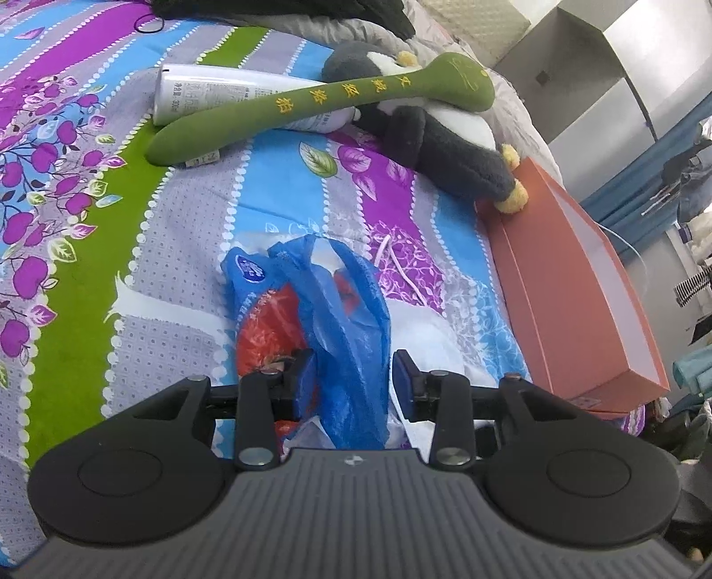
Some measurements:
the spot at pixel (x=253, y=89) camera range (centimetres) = 25.7
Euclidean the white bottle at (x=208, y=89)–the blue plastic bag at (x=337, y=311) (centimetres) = 23.1
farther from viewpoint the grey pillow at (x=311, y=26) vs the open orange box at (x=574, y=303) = grey pillow
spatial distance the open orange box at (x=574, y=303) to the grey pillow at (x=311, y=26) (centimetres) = 57.0
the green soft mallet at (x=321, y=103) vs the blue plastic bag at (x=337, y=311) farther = green soft mallet
